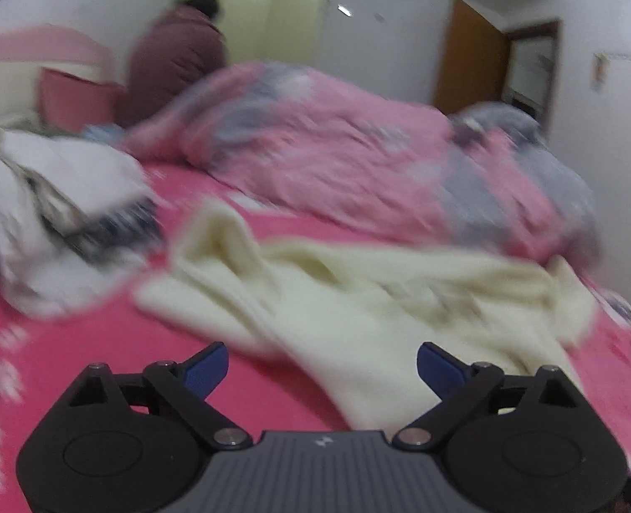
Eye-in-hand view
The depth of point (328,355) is 267 millimetres.
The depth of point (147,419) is 59 millimetres.
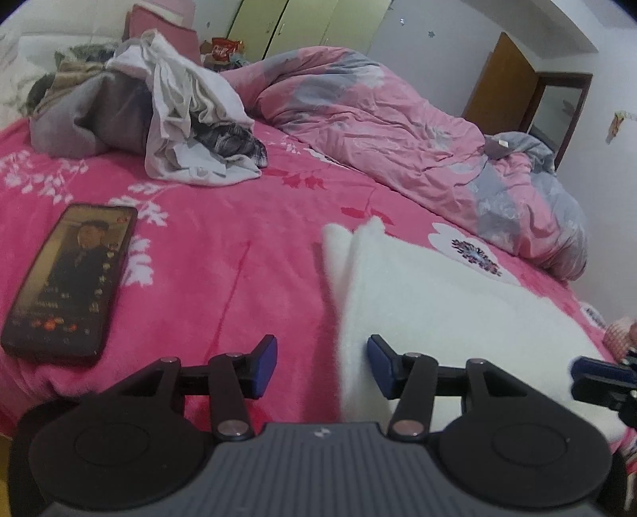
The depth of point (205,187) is 340 millimetres.
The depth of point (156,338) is 146 millimetres.
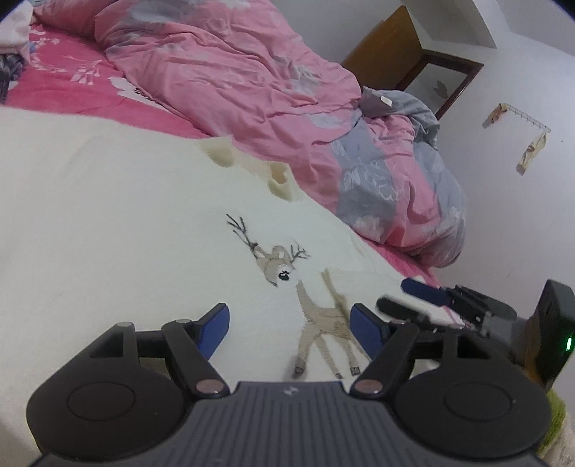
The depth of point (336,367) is 191 millimetres.
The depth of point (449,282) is 1411 millimetres.
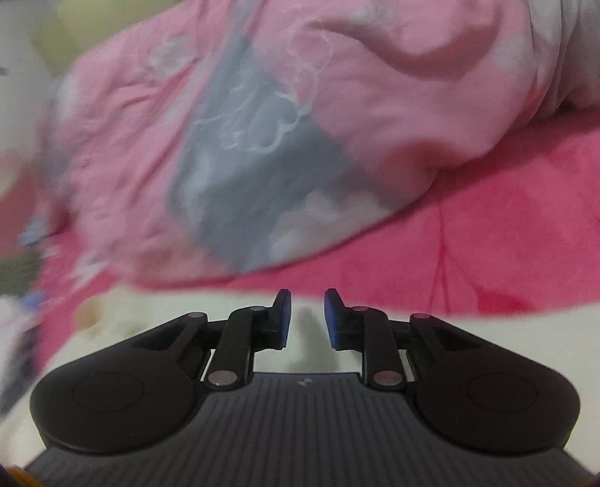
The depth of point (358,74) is 149 millimetres.
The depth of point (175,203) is 226 millimetres.
